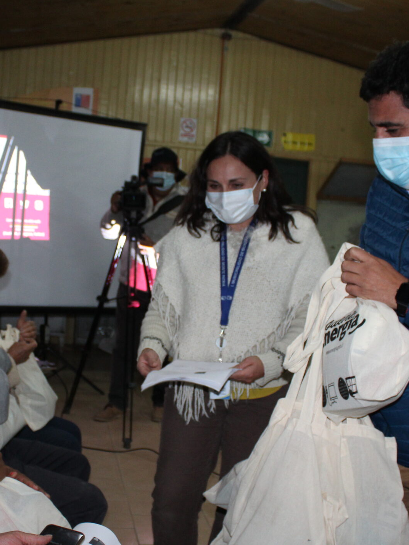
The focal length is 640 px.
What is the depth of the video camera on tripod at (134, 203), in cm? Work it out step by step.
Edges: (134, 175), (132, 223)
True size ≈ 28.0 cm
Apparent size = √((134 − 132)² + (223 − 175)²) = 48 px
Depth = focal length × true size / apparent size = 640 × 28.0 / 48 = 373.3 cm
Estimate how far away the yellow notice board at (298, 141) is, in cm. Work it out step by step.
Edges: (281, 140), (315, 142)
True size ≈ 39.2 cm
Apparent size = √((315 − 281)² + (142 − 140)²) = 34 px
Depth = focal length × true size / apparent size = 640 × 39.2 / 34 = 737.9 cm
